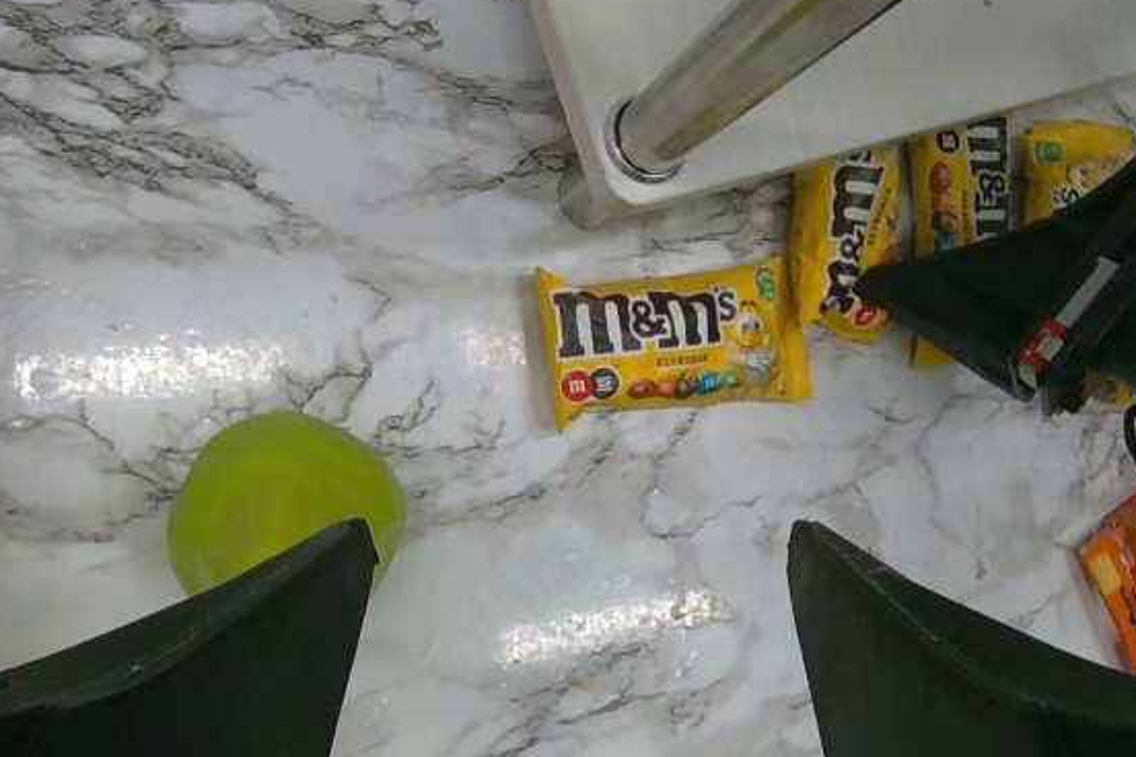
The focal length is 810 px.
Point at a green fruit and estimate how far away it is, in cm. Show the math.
Position in the image: (282, 476)
Edge pixels: (174, 506), (404, 495)
Size in pixels = √((404 - 174)² + (506 - 495)²) = 230 px
Real size ≈ 6.8 cm
Distance from the camera = focal length · real size / size in pixels = 810 · 6.8 / 230 = 23.9 cm
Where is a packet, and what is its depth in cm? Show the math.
Position in the image: (698, 338)
Edge pixels: (667, 277), (682, 404)
Size in pixels = √((682 - 667)² + (404 - 277)²) = 128 px
Real size ≈ 5.2 cm
Distance from the camera = focal length · real size / size in pixels = 810 · 5.2 / 128 = 32.9 cm
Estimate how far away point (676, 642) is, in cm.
35.0
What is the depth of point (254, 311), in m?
0.29
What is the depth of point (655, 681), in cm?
34.6
